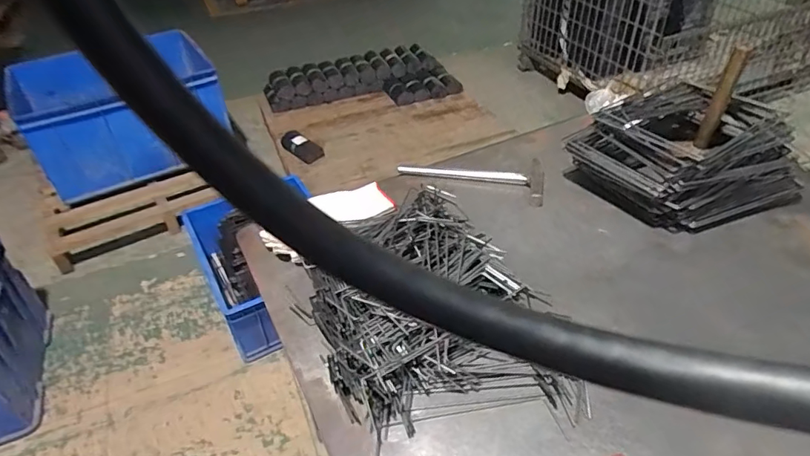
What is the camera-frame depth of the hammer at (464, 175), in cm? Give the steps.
Edges: (397, 172), (544, 172)
Actual span across the line of sight ≈ 27.4 cm
Span in pixels = 544 - 397 = 147 px
Focal length ≈ 510 px
Depth = focal length × actual span / span in pixels = 510 × 27.4 / 147 = 95.1 cm
